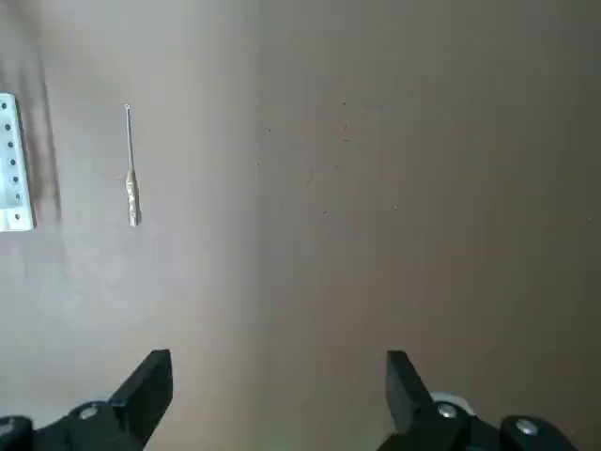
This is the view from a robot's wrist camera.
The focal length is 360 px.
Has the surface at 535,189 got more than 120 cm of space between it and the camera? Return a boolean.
false

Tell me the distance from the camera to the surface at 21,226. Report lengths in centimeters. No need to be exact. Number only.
59

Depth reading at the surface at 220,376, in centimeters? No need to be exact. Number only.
65

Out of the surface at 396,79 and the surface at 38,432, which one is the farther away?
surface at 396,79

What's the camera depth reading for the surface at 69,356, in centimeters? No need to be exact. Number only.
65

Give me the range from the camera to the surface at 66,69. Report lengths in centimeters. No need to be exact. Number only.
57

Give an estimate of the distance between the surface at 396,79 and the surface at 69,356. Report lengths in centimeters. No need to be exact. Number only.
73

